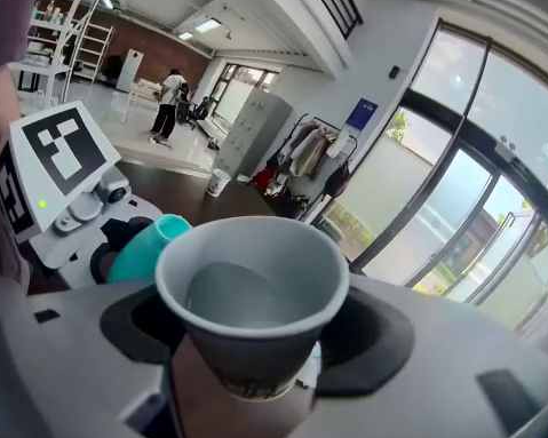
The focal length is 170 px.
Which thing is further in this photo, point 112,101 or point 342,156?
point 112,101

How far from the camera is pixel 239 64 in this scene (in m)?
4.169

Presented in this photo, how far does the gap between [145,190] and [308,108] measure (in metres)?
2.962

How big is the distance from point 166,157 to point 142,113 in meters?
2.316

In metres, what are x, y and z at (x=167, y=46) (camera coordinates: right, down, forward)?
(-3.589, -5.895, 3.405)

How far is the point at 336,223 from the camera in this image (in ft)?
8.886

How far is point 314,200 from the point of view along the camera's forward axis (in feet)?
8.294

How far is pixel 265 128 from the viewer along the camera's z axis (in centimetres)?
275.2

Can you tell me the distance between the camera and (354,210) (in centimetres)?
252.8

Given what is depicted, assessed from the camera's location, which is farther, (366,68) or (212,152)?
(212,152)

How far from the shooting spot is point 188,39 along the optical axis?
11.733 feet

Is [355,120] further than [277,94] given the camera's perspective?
No

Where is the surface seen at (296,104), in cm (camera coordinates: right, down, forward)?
(46.7, -204.3, 269.8)

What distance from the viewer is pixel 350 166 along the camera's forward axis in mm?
2263

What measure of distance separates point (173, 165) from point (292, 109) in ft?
7.821

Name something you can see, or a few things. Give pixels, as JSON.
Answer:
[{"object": "cup", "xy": [251, 301]}]

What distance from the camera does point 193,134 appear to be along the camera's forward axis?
4.513m

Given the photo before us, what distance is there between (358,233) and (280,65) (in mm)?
3771
